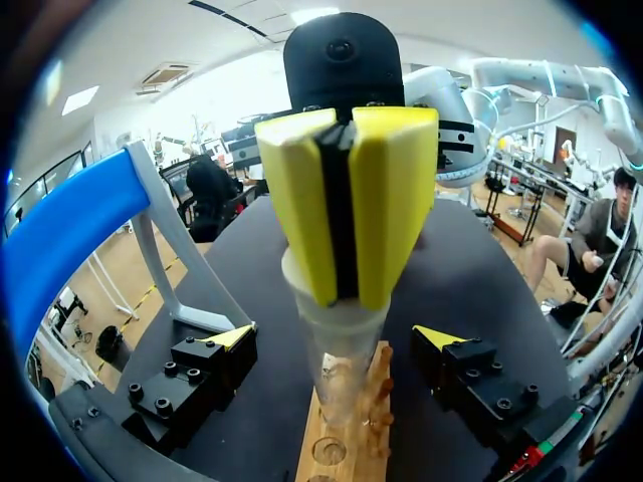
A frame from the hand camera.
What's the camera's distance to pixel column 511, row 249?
61.4 in.
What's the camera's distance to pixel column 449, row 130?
3.5 in.
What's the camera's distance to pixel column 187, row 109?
96.5 in.
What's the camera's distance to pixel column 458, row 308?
10.8 in.
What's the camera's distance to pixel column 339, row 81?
3.6 in.
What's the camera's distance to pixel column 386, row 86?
3.6 in.
